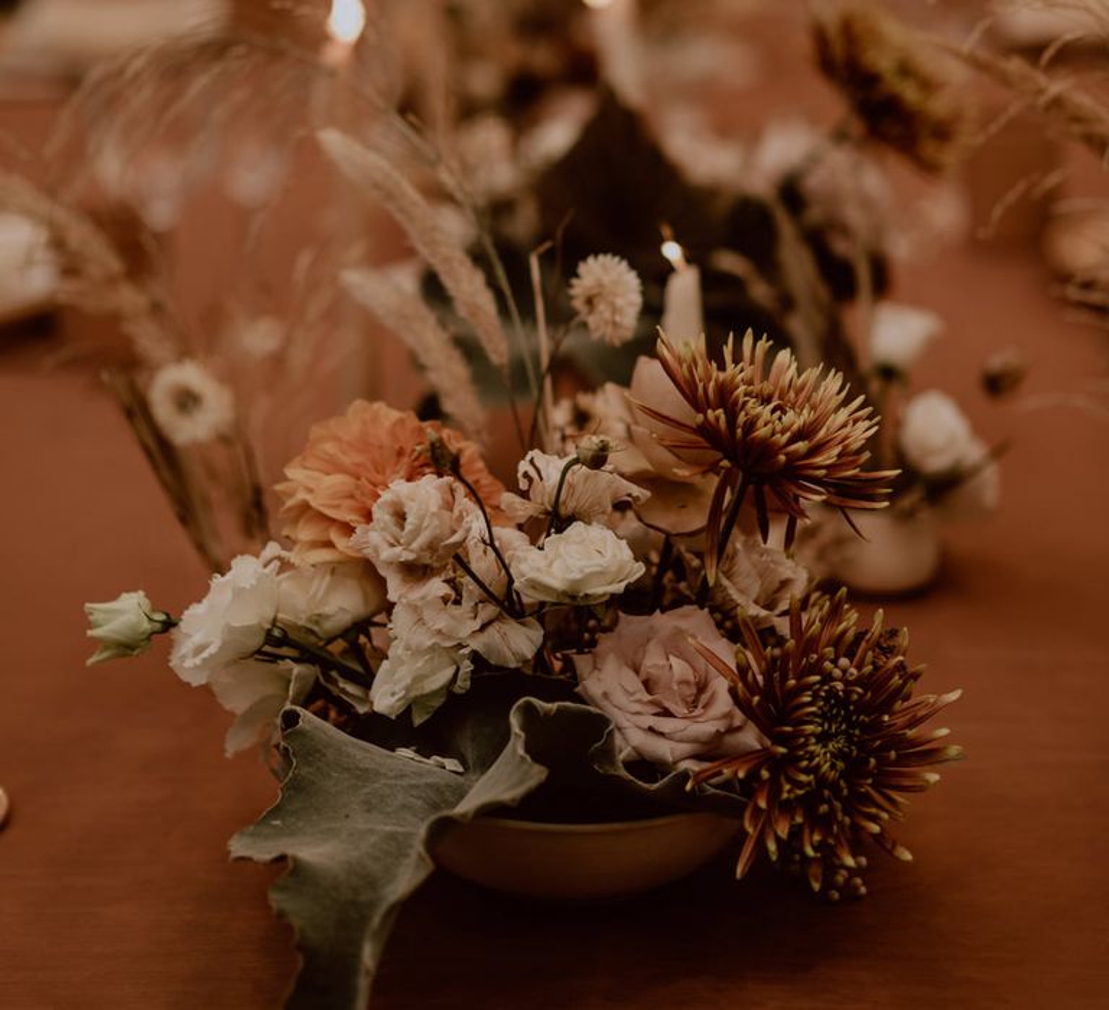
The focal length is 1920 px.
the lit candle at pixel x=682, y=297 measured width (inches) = 0.7
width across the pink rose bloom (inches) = 2.9
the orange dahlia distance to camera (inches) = 31.8
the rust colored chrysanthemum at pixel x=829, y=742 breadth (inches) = 4.1
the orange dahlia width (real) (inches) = 3.3
